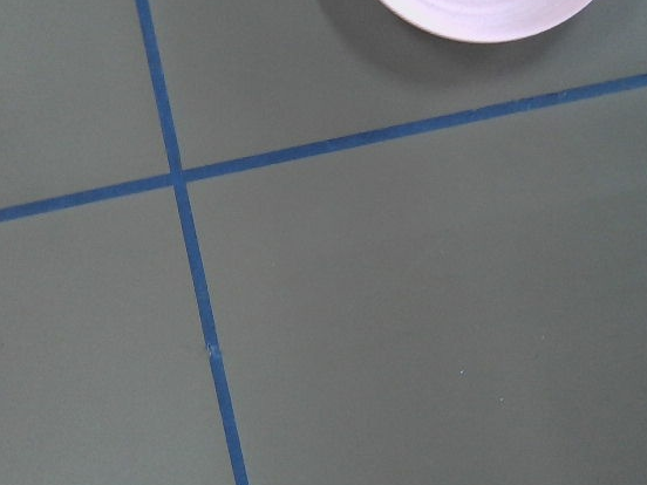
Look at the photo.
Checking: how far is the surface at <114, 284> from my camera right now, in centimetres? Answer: 42.7
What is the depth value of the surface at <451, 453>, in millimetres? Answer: 432
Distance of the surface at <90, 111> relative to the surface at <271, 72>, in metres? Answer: 0.142
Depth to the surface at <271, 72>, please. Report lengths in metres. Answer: 0.421
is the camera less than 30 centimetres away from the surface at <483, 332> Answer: no
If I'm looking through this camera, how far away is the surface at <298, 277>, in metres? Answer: 0.427
